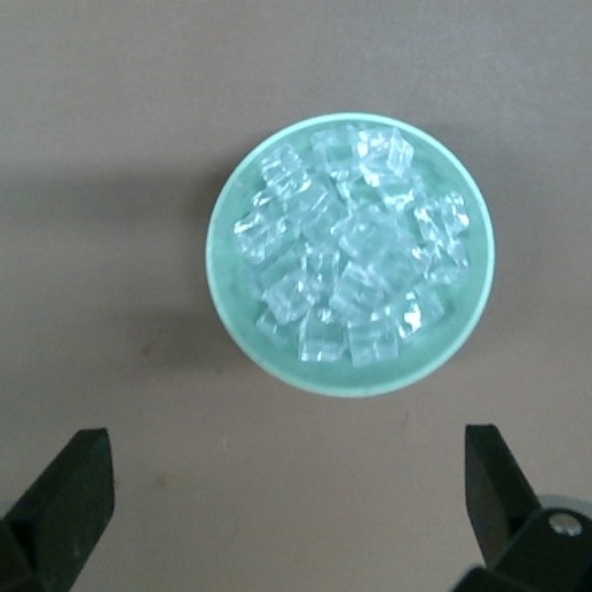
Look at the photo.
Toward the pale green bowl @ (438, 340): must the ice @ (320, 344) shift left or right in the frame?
right
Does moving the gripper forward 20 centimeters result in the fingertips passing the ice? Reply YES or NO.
YES
